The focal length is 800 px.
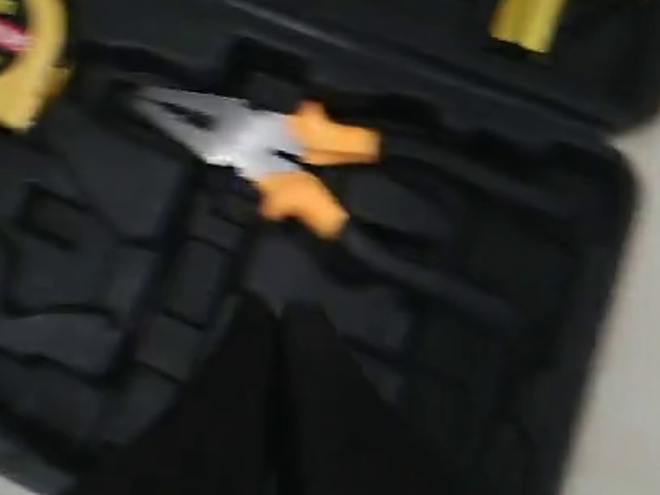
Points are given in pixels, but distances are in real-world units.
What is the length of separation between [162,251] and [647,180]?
0.169 metres

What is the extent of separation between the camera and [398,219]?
10.79 inches

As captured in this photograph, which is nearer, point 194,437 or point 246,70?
point 194,437

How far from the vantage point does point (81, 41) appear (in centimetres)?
27.6

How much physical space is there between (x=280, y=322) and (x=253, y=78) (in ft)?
0.625

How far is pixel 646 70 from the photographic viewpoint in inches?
10.79

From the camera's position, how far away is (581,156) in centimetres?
26.7

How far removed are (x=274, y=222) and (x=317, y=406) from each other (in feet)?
0.606

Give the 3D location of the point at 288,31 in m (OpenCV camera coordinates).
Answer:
(-0.014, -0.075, 0.271)

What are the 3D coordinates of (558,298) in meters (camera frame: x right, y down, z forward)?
(0.073, 0.016, 0.269)

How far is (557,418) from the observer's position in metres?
0.259

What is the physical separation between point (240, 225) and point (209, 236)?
1.2 cm

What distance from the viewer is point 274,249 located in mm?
265

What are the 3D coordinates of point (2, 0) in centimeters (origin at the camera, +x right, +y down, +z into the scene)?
(-11.7, -8.8, 27.1)

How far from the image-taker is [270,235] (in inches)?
10.50

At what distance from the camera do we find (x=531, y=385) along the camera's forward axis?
0.263 meters

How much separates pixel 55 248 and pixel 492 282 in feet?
0.487

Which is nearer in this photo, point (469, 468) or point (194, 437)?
point (194, 437)

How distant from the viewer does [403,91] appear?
268 millimetres

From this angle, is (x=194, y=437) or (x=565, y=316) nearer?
(x=194, y=437)

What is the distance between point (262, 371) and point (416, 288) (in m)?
0.177
